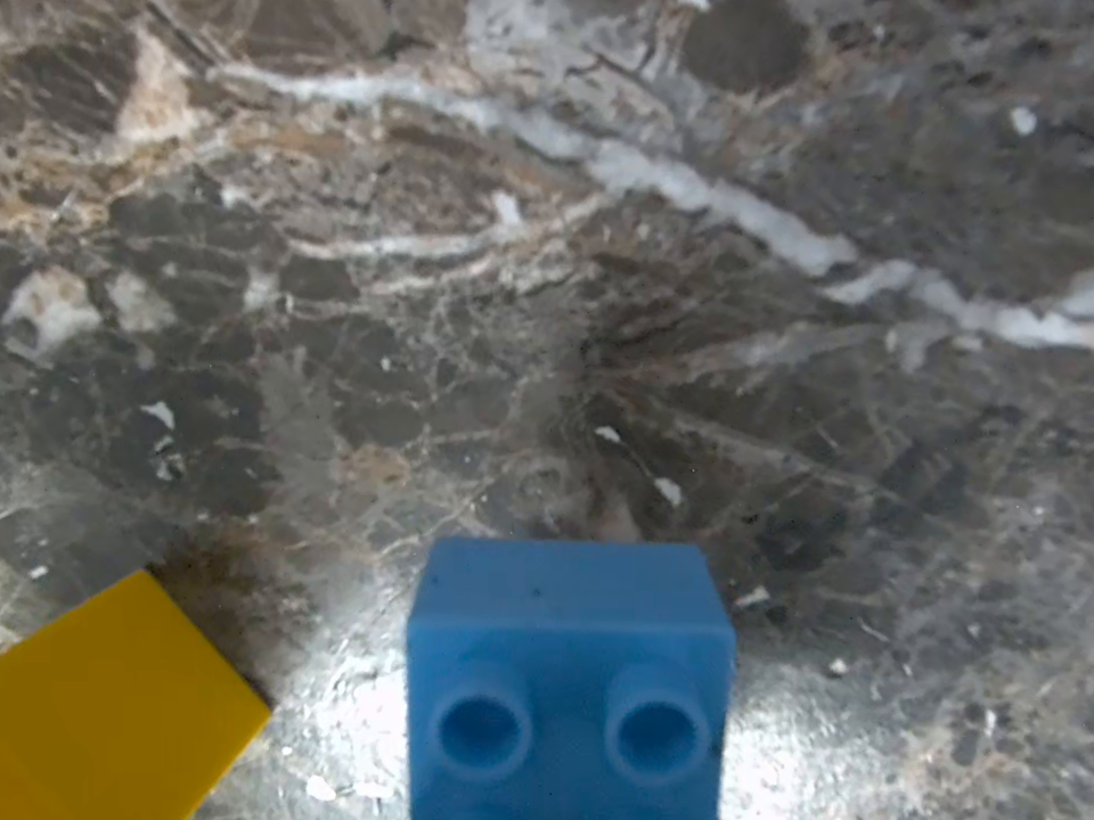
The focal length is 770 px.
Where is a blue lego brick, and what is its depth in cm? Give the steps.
Pixel: (573, 644)
Endpoints: (411, 810), (716, 810)
Size in pixels = 716 - 411 = 305 px
Actual size ≈ 3.0 cm
Depth = focal length · actual size / size in pixels = 770 · 3.0 / 305 = 7.6 cm
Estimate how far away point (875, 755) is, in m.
0.12
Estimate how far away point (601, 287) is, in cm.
11.2
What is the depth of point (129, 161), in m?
0.12
